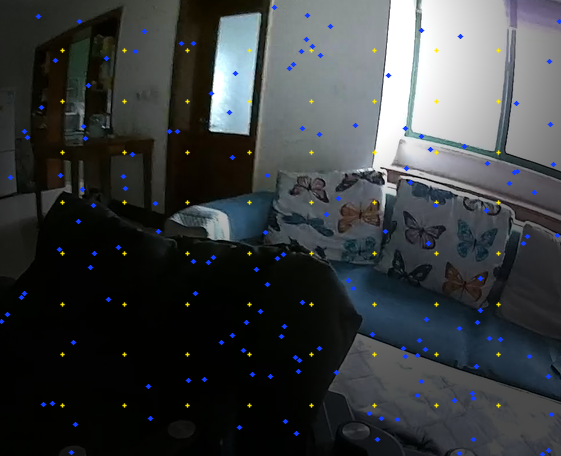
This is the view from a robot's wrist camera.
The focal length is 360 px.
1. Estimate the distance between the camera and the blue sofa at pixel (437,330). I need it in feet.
The camera is 3.4ft from the blue sofa at pixel (437,330).
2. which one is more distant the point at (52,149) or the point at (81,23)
The point at (81,23), I'd say.
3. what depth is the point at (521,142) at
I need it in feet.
Approximately 5.4ft.
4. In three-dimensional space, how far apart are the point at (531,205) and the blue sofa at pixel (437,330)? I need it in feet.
3.4ft or so.
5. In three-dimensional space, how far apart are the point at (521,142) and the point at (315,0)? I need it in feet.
Looks like 4.4ft.
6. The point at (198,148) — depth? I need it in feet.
7.1ft or so.
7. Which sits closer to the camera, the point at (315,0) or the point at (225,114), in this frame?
It looks like the point at (315,0) is nearer.
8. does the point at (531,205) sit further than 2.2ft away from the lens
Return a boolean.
true
